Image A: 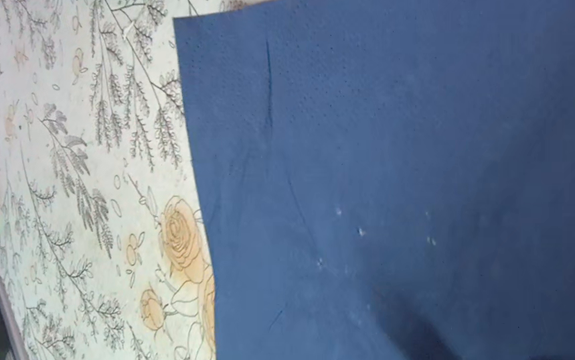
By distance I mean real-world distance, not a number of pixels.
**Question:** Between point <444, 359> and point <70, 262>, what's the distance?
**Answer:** 228 millimetres

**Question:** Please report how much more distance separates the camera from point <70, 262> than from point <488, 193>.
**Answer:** 185 millimetres

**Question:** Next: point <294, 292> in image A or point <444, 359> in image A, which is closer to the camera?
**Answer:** Point <444, 359> in image A

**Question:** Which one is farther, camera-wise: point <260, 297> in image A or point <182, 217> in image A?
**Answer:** Point <182, 217> in image A

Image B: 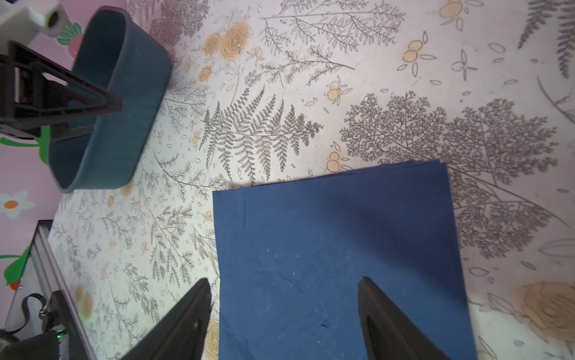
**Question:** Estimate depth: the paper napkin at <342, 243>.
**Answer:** 155 millimetres

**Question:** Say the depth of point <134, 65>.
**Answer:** 259 millimetres

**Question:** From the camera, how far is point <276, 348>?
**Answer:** 168 millimetres

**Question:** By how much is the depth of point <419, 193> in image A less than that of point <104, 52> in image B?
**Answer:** 218 millimetres

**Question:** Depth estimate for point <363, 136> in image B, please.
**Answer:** 162 millimetres

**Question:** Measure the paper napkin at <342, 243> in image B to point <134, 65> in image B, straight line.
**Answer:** 317 millimetres

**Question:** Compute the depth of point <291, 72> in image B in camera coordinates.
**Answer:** 203 millimetres

